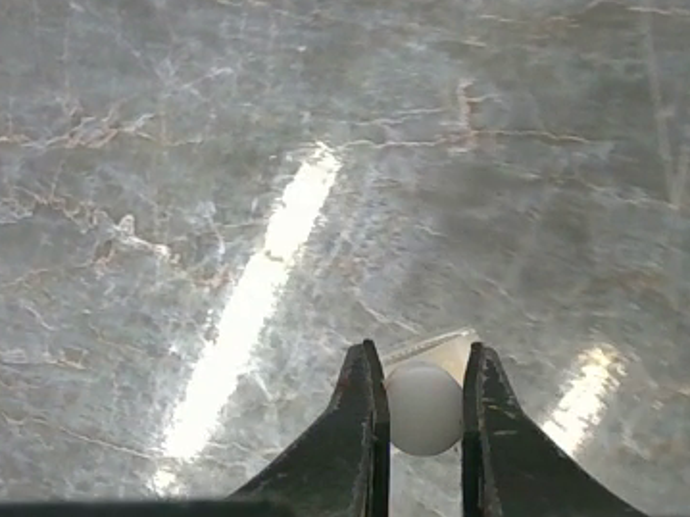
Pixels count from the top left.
| the white cap seen at [427, 404] camera range | 13 cm |
| the surface at [73, 310] camera range | 25 cm |
| farther of the surface at [521, 12] and the surface at [481, 454] | the surface at [521, 12] |
